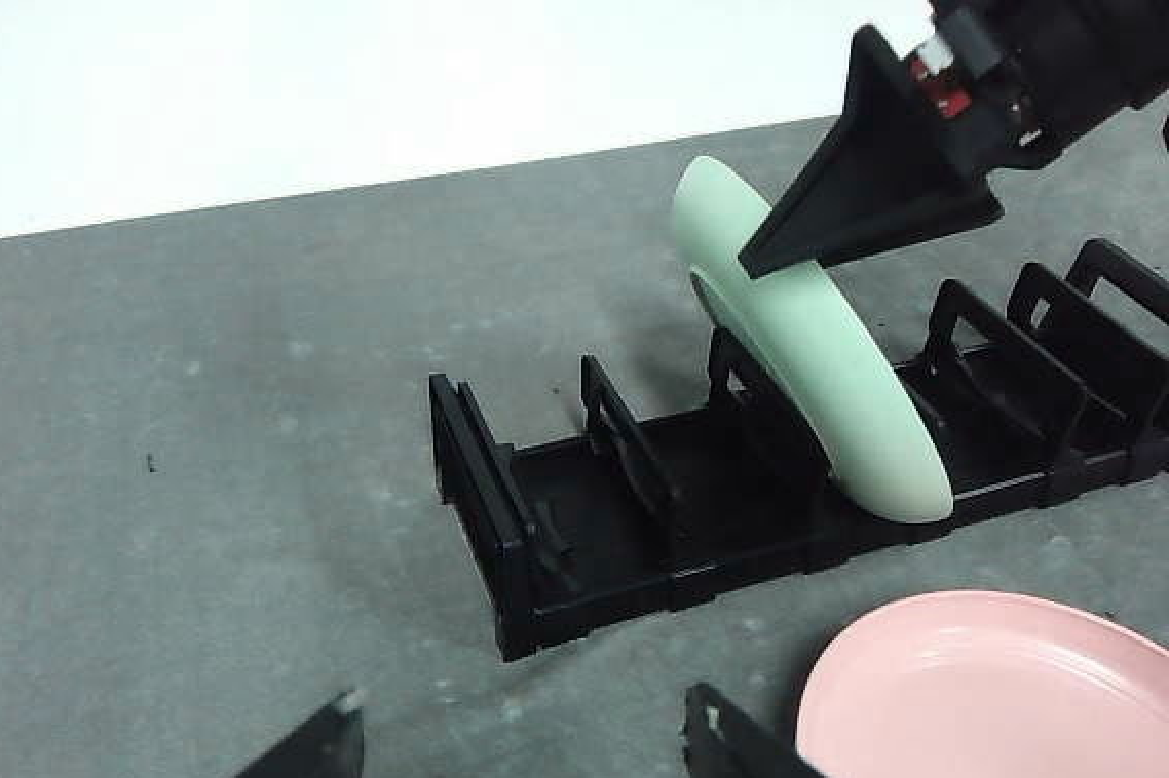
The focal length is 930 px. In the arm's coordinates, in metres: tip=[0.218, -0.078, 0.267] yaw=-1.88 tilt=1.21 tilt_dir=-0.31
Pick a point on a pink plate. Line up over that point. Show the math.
Pink plate: at (1005, 709)
Spot straight below the gripper: below the image
Offset right in the image ≈ 0.201 m
Offset up in the image ≈ 0.167 m
Image right, in the arm's axes = (cos(yaw), sin(yaw)) = (cos(-1.88), sin(-1.88)) = (-0.304, -0.953)
Image up, in the arm's axes = (-sin(yaw), cos(yaw)) = (0.953, -0.304)
Move = offset right × image right + offset up × image up = 0.201 × (-0.304, -0.953) + 0.167 × (0.953, -0.304) = (0.098, -0.242) m
New position = tip + move = (0.218, -0.078) + (0.098, -0.242) = (0.316, -0.320) m
Length of the move = √(0.098² + (-0.242)²) = 0.261 m
Lined up already (within 0.02 m)? 0.261 ≥ 0.02, so no
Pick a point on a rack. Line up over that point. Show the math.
Rack: at (676, 503)
Spot straight below the gripper: below the image
Offset right in the image ≈ 0.063 m
Offset up in the image ≈ 0.232 m
Image right, in the arm's axes = (cos(yaw), sin(yaw)) = (cos(-1.88), sin(-1.88)) = (-0.304, -0.953)
Image up, in the arm's axes = (-sin(yaw), cos(yaw)) = (0.953, -0.304)
Move = offset right × image right + offset up × image up = 0.063 × (-0.304, -0.953) + 0.232 × (0.953, -0.304) = (0.202, -0.131) m
New position = tip + move = (0.218, -0.078) + (0.202, -0.131) = (0.420, -0.209) m
Length of the move = √(0.202² + (-0.131)²) = 0.241 m
Lined up already (within 0.02 m)? 0.241 ≥ 0.02, so no
